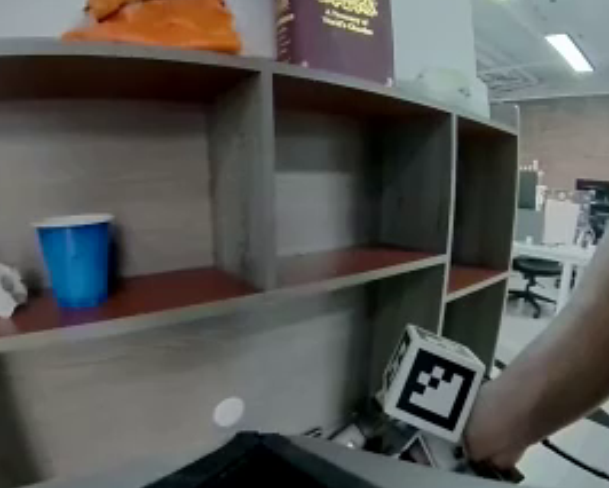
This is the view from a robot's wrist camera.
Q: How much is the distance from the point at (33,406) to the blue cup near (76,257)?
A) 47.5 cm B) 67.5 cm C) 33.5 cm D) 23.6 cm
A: D
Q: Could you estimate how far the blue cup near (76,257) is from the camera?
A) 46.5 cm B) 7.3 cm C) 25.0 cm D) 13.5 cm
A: C
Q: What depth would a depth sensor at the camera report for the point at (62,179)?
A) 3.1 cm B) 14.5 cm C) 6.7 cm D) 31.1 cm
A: D
